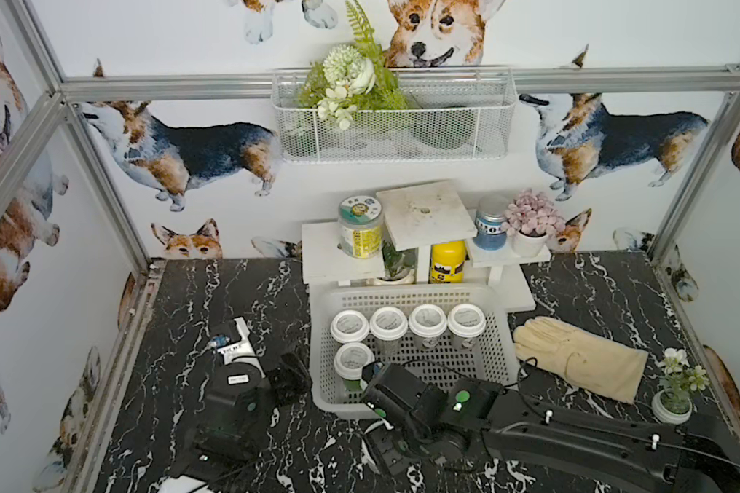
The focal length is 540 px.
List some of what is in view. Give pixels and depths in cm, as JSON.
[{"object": "white plastic perforated basket", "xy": [495, 356], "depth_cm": 98.7}, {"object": "yellow jar on shelf", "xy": [448, 261], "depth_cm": 109.9}, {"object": "beige work glove", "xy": [567, 347], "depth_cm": 107.7}, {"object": "small green plant under shelf", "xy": [397, 263], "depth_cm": 112.4}]
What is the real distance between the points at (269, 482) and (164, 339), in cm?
38.8
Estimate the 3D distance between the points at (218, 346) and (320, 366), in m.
0.270
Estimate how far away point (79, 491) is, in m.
0.924
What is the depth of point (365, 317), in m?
1.031
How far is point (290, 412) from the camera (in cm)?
99.5
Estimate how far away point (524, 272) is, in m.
1.199
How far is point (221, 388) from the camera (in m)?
0.626
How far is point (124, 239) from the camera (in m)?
1.177
